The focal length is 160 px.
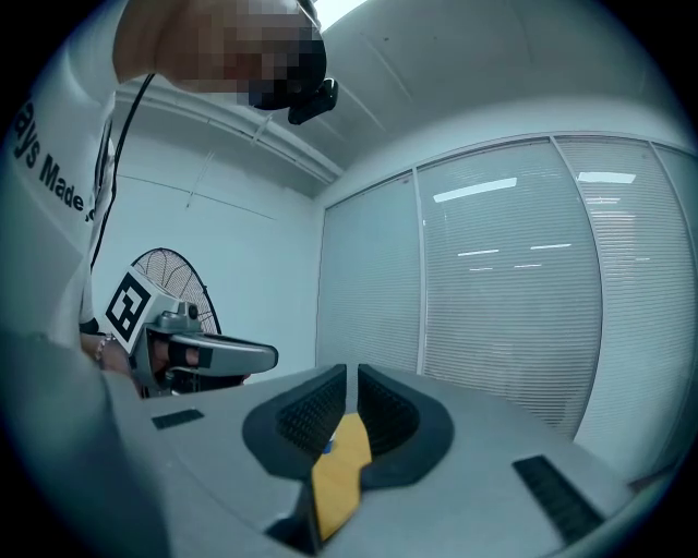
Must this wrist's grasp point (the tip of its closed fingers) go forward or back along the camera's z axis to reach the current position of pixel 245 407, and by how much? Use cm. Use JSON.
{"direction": "back", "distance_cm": 5.9}

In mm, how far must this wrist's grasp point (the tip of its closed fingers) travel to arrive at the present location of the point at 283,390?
50

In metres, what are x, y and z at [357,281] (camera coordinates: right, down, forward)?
(0.052, 0.014, 1.409)

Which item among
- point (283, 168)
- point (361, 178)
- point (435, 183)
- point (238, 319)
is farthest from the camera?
point (283, 168)

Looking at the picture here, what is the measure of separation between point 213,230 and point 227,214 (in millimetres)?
211

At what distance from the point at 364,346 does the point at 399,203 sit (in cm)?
119.1

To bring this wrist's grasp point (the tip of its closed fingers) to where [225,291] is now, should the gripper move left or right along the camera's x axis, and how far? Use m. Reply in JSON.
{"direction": "left", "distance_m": 1.085}

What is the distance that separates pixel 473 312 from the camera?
0.815 m

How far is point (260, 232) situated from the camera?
149.9cm

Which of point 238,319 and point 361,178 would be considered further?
point 361,178

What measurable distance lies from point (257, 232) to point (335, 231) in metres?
0.793

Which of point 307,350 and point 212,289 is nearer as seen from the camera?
point 212,289

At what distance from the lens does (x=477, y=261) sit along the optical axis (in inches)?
32.84

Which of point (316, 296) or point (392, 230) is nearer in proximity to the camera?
point (392, 230)

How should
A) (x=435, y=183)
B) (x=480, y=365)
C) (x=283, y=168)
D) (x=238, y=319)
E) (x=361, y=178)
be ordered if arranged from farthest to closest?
(x=283, y=168), (x=361, y=178), (x=238, y=319), (x=435, y=183), (x=480, y=365)

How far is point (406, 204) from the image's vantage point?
119.9cm

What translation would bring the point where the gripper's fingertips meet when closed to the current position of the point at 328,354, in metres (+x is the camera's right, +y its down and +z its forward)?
(-0.208, 0.668, 1.394)

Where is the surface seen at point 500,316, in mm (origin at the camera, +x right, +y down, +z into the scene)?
(819, 201, 712)

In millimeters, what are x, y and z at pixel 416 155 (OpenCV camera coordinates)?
(564, -1086, 1174)

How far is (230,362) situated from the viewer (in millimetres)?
122

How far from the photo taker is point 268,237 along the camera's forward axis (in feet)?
5.120

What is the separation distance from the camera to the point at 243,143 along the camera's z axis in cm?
135.9

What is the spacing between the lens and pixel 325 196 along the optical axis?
1.888 metres

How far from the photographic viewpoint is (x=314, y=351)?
169.5 cm

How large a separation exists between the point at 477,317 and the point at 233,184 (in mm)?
2296

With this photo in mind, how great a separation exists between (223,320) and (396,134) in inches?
95.32

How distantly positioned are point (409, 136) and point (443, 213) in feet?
3.094
